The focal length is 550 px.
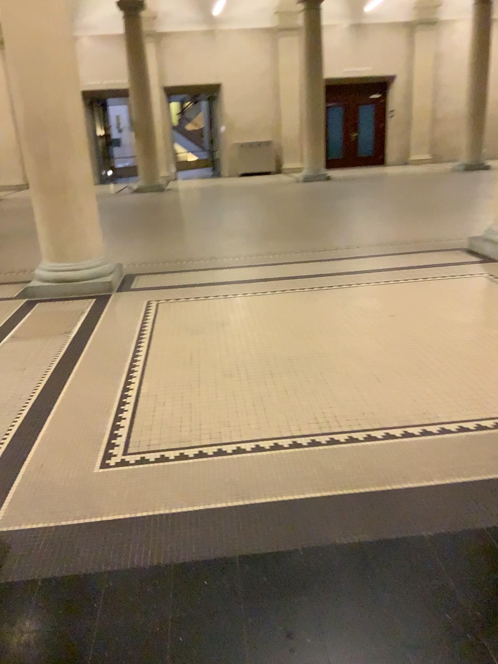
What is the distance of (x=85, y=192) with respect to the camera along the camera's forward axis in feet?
15.1

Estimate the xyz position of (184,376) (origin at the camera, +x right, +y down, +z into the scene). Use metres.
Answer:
(-0.35, 0.29, 3.06)

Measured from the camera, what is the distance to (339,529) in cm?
180

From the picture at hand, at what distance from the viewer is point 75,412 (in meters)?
2.71

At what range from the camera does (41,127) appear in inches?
176

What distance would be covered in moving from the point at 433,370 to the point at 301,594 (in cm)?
172

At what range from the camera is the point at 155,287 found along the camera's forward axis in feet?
16.0

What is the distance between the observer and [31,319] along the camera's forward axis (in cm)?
420

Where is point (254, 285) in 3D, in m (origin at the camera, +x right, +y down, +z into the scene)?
(0.06, -0.34, 4.82)

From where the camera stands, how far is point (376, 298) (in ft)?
14.0

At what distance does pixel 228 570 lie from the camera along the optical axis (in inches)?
66.1

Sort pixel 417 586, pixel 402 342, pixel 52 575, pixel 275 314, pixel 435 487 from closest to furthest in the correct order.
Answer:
pixel 417 586 < pixel 52 575 < pixel 435 487 < pixel 402 342 < pixel 275 314

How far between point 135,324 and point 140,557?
239cm

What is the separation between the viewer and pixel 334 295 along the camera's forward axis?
442cm

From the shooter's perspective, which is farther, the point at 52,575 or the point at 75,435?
the point at 75,435

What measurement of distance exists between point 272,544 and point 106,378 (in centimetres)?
162

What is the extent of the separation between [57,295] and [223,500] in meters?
3.27

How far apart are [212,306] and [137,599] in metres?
2.86

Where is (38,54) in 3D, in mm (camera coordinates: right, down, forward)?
(-1622, -2097, 4281)

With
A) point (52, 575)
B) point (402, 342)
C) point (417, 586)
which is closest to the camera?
point (417, 586)

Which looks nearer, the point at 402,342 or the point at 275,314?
the point at 402,342

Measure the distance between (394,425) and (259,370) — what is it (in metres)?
0.88
